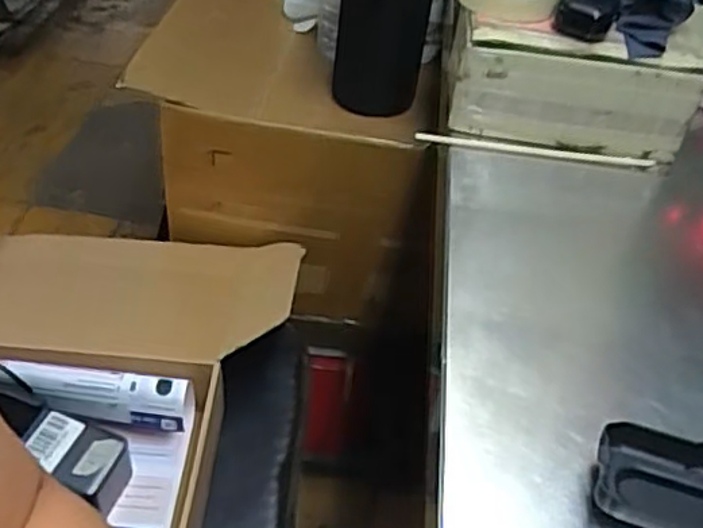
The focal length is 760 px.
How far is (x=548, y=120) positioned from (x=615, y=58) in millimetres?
70

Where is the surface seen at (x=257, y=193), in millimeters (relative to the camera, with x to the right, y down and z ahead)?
(-105, -78, 839)

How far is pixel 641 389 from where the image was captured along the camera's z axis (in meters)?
0.465

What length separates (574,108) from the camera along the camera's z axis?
0.616 metres

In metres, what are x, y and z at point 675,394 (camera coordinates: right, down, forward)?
(0.197, 0.079, 0.469)

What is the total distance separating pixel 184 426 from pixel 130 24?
205.1 centimetres

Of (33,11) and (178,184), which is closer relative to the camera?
(178,184)

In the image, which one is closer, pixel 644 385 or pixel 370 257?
pixel 644 385

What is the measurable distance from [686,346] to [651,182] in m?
0.196

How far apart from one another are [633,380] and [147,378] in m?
0.371

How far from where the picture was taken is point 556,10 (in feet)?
1.981

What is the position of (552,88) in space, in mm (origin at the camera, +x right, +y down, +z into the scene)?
(162, -141, 608)

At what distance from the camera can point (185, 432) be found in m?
0.635

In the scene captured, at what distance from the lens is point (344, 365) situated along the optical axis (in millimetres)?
1094

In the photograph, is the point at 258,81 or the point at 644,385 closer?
the point at 644,385

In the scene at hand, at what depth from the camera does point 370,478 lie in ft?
3.996

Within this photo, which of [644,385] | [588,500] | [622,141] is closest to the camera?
[588,500]

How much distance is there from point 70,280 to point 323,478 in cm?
57.9

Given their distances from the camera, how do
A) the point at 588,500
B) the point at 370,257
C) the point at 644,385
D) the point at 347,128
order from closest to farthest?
the point at 588,500 < the point at 644,385 < the point at 347,128 < the point at 370,257

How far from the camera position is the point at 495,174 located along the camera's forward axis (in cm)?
66.5

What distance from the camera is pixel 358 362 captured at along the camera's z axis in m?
1.080

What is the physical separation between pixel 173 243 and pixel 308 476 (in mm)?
548

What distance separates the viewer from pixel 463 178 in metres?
0.675
